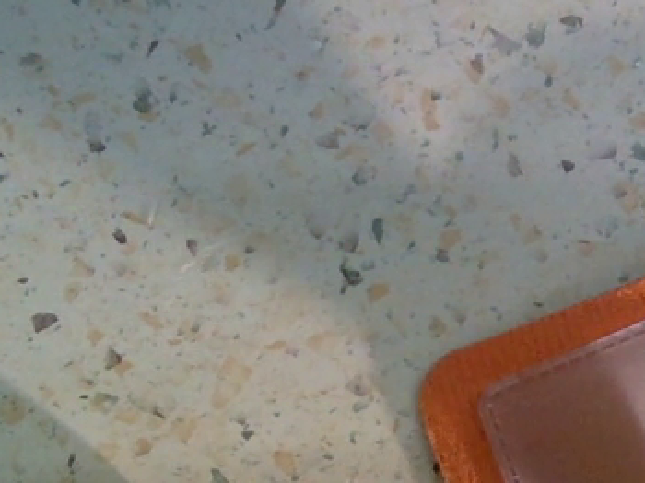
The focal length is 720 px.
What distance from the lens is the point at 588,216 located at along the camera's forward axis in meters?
0.090

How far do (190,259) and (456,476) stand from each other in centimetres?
4.4

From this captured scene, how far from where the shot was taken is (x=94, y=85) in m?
0.089

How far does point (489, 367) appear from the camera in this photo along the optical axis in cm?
9.1

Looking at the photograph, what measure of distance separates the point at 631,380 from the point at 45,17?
0.086 metres

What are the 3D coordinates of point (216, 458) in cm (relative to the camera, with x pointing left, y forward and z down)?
(1.3, 9.2, 2.7)

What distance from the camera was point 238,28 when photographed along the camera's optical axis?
8.9 centimetres

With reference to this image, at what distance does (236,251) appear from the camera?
9.0 cm

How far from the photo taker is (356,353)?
0.091 meters

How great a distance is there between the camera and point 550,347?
9.1 cm

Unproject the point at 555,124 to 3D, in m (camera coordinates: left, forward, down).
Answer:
(-0.030, 0.090, -0.015)

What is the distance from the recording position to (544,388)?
9.1 cm

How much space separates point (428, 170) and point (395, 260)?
0.012 meters

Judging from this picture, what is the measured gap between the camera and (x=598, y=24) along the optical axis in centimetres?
8.9

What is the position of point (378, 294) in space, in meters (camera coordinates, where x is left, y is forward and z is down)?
(-0.007, 0.091, 0.007)

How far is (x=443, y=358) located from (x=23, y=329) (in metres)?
0.052
